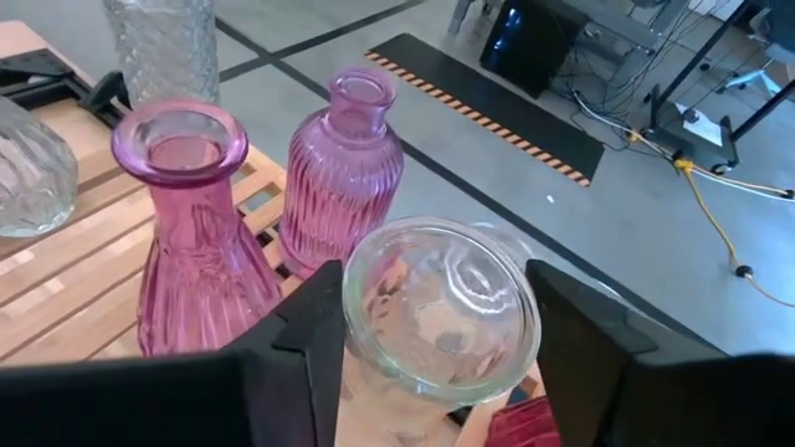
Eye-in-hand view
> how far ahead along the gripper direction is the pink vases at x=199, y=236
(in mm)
32 millimeters
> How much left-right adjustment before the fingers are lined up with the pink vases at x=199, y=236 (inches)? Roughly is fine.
left by 3 inches
